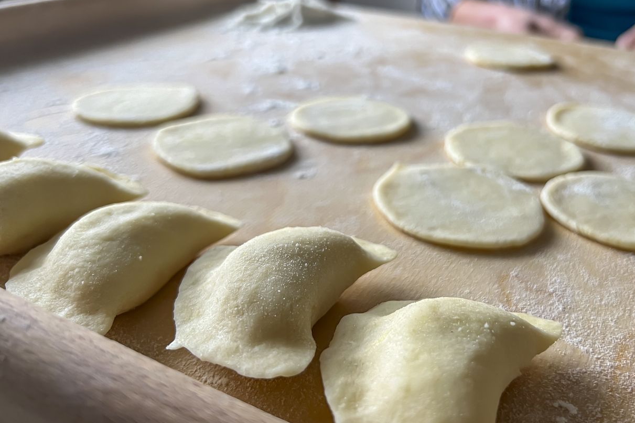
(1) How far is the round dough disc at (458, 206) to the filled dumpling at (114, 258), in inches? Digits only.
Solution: 6.1
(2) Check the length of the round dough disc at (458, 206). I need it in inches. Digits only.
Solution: 3.1
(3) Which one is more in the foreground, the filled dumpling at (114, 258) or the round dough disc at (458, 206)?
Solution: filled dumpling
